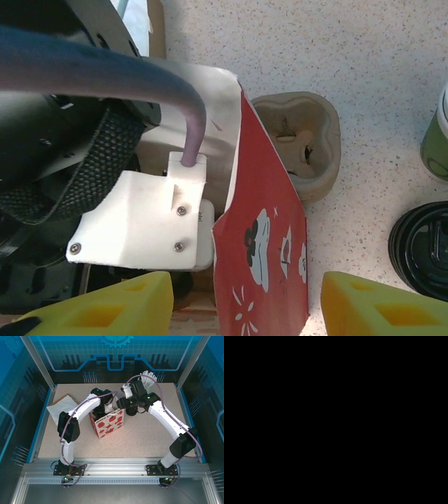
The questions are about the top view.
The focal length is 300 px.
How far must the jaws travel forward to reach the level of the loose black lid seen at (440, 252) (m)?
0.136 m
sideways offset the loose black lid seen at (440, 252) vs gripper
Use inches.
Right by 6.9 in
